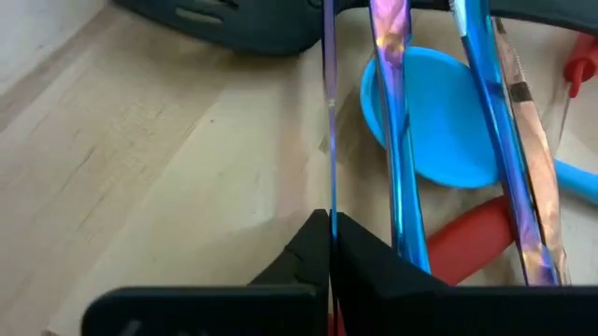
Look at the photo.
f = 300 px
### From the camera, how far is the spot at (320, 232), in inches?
Approx. 3 inches.

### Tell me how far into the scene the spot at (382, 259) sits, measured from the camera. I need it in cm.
Approx. 7 centimetres.

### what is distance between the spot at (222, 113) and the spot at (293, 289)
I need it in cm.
Approx. 12 centimetres.

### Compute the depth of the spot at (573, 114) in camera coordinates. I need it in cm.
Approx. 20 centimetres.

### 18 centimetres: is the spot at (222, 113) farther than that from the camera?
No.

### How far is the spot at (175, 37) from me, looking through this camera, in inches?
Approx. 6 inches.

